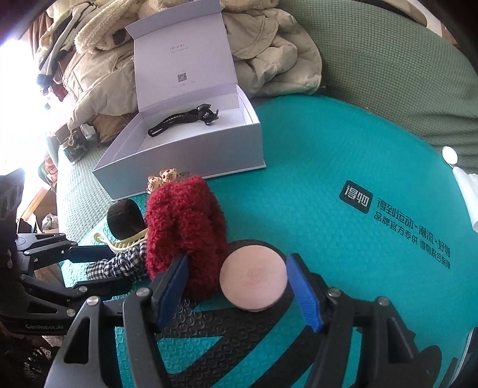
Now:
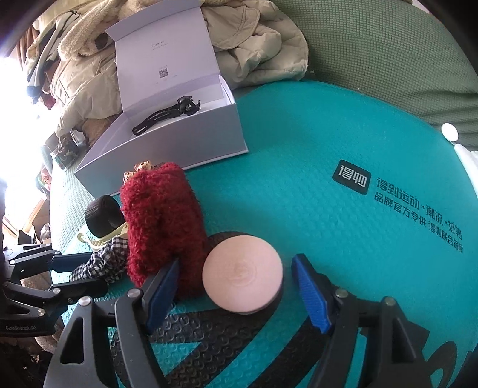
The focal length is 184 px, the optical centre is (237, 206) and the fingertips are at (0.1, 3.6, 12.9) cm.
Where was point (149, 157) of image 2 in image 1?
[172, 164]
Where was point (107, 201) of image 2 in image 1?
[130, 206]
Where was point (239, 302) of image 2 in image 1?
[250, 301]
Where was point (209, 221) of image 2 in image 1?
[228, 230]
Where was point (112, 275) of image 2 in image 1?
[135, 277]
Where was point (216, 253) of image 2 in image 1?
[233, 259]
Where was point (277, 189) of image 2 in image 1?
[291, 204]
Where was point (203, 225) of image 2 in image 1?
[224, 233]
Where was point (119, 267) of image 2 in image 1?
[144, 270]
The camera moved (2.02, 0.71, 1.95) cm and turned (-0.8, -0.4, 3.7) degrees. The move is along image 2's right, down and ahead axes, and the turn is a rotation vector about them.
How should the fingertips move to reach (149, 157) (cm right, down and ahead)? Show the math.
Same point in image 1: (172, 164)
Lens distortion: too large to triangulate
Estimated depth ≈ 18.1 cm
Right of the camera ≈ -9.7 cm
Down from the camera ≈ -5.4 cm
Offset = (right, down, depth) − fingertips = (-9.7, -5.4, 18.1) − (0.1, 3.6, 12.9) = (-9.8, -9.0, 5.2) cm
Would the fingertips close on that exact spot? no
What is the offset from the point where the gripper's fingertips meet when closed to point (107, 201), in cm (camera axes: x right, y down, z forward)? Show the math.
Same point in image 1: (130, 206)
Lens distortion: too large to triangulate
Estimated depth ≈ 14.8 cm
Right of the camera ≈ -12.9 cm
Down from the camera ≈ -0.4 cm
Offset = (right, down, depth) − fingertips = (-12.9, -0.4, 14.8) − (0.1, 3.6, 12.9) = (-13.0, -4.0, 1.9) cm
Would the fingertips close on that exact spot? no
